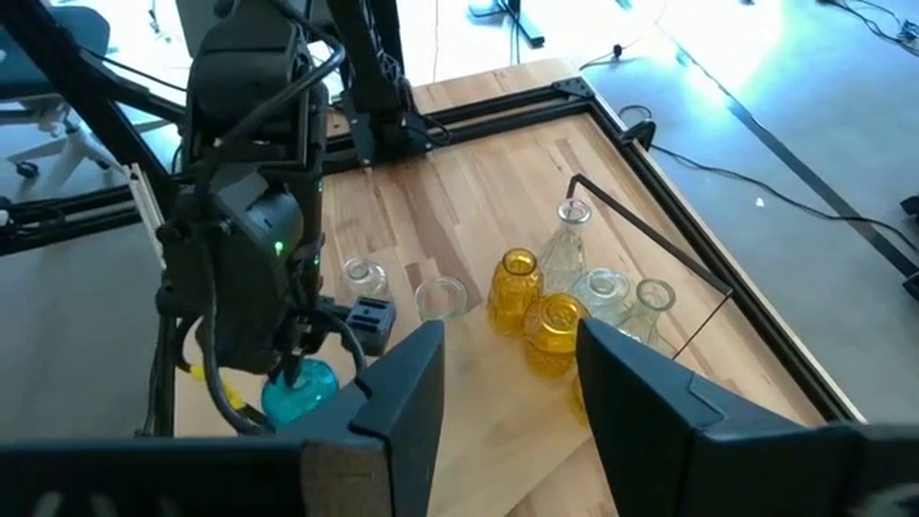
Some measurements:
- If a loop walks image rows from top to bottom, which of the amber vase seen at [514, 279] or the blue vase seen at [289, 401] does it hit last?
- The blue vase
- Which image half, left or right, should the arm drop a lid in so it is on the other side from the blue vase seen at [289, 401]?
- Right
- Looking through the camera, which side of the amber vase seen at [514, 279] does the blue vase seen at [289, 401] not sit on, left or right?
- Right
